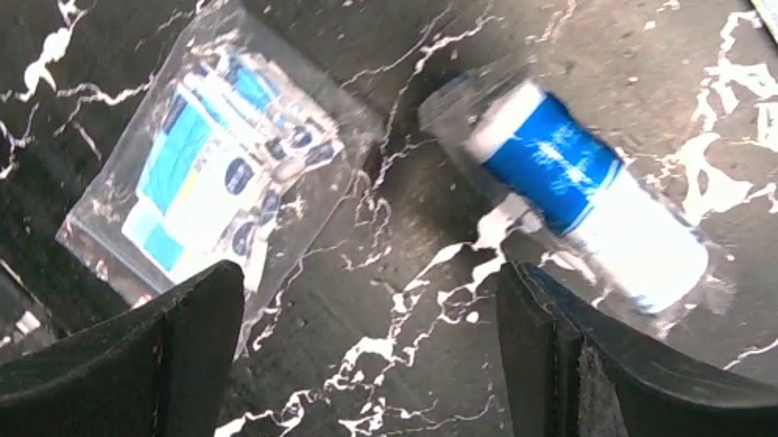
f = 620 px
Operator: Find the depth of the blue label seen at [554, 164]. In mm, please.
Robot: 183
Operator: More than 20 mm wide: is that true of the blue label seen at [554, 164]?
Robot: Yes.
